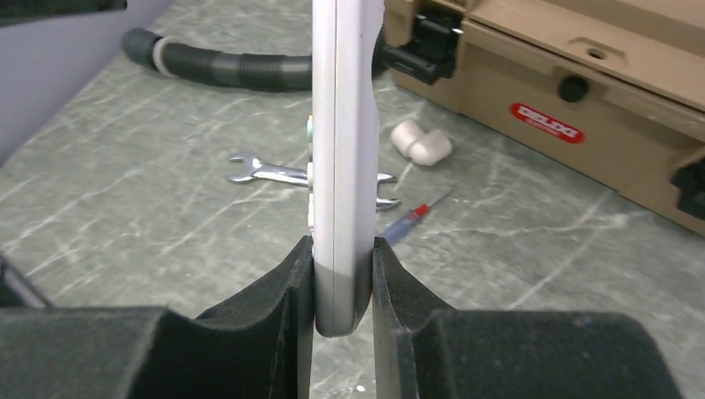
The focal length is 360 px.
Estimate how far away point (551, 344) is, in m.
0.031
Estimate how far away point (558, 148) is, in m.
0.396
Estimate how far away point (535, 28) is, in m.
0.273
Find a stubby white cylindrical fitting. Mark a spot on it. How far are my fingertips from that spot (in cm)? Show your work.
Where the fingertips would meet: at (345, 243), depth ≈ 14.9 cm
Stubby white cylindrical fitting: at (407, 133), depth ≈ 42.2 cm
Forward = object depth - fingertip depth = 42.2 - 14.9 = 27.3 cm
Right of the fingertips ≈ 6.3 cm
Down from the fingertips ≈ -9.4 cm
Straight-line distance = sqrt(forward^2 + right^2 + down^2) = sqrt(27.3^2 + 6.3^2 + (-9.4)^2) = 29.6 cm
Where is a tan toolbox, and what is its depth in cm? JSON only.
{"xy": [525, 51], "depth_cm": 28.6}
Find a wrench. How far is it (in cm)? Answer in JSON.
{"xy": [260, 169], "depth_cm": 45.9}
